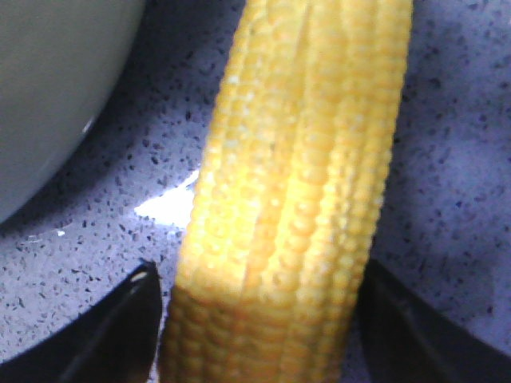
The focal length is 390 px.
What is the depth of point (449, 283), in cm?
12.7
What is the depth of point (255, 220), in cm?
8.9
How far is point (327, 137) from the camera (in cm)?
8.8
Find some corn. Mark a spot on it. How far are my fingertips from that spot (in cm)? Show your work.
Where the fingertips would meet: at (260, 289), depth ≈ 11.7 cm
Corn: at (295, 169), depth ≈ 8.8 cm
Forward = object depth - fingertip depth = 8.8 - 11.7 = -2.9 cm
Right of the fingertips ≈ 0.8 cm
Down from the fingertips ≈ -3.5 cm
Straight-line distance = √(forward² + right² + down²) = √((-2.9)² + 0.8² + (-3.5)²) = 4.6 cm
